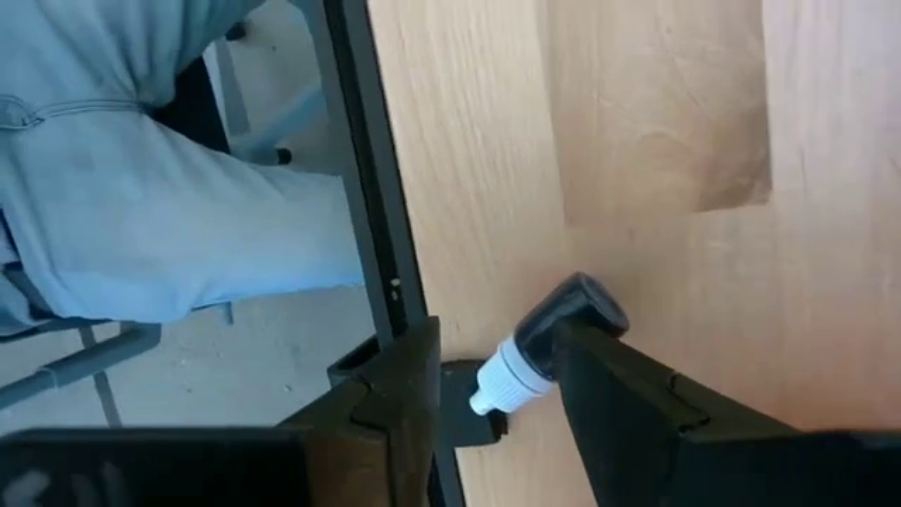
Prompt: What's the approach-axis offset to the black frame rail seen at 375,211 from the fingertips (inches)? Tell me briefly.
Response: Around 1.0 inches to go.

Prompt: which way to nudge the arm for the black frame rail seen at 375,211, left or right
Tell me briefly.
Response: left

Prompt: Vertical misalignment, gripper frame, to the black frame rail seen at 375,211: how much and which way (inches)? Tell me briefly.
Response: I'd say 0.9 inches up.

Prompt: lateral delta fingertips to the small bottle seen at 542,349
(in inches) Tell me briefly.
Response: About 0.4 inches right, I think.

